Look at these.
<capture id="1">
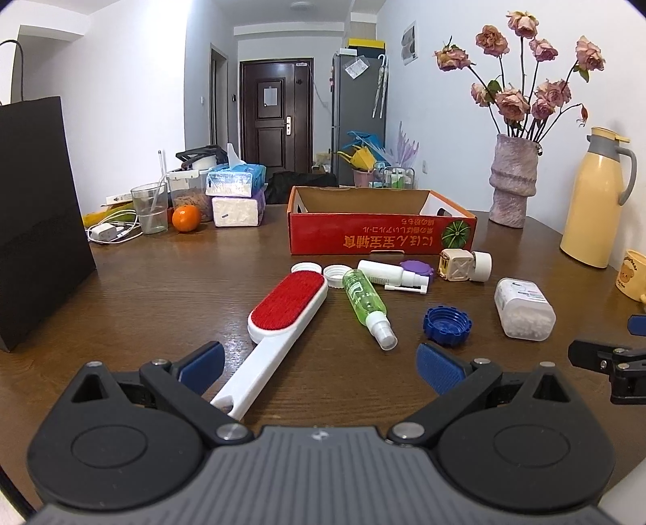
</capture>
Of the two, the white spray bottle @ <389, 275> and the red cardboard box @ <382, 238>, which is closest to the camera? the white spray bottle
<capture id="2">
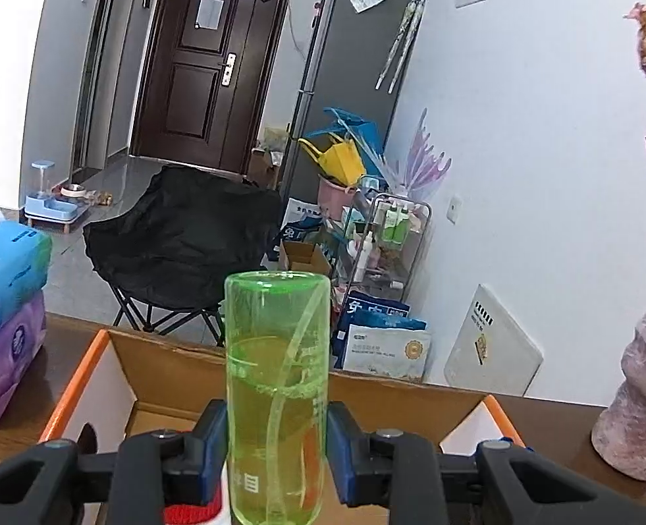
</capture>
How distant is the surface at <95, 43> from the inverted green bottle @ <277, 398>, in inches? 143.6 in
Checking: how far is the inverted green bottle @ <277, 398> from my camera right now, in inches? 5.1 in
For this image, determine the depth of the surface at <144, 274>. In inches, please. 55.8 in
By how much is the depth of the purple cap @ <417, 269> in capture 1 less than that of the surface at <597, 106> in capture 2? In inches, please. 24.6 in
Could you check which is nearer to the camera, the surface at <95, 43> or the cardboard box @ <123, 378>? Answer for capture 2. the cardboard box @ <123, 378>
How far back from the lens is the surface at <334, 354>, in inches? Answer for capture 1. 11.4 in
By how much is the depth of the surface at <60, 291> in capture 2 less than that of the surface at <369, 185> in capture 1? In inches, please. 30.5 in
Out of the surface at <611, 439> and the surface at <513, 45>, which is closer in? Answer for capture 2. the surface at <611, 439>
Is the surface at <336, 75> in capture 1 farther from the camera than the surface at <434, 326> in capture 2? yep
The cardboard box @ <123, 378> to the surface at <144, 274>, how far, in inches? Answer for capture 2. 44.4 in
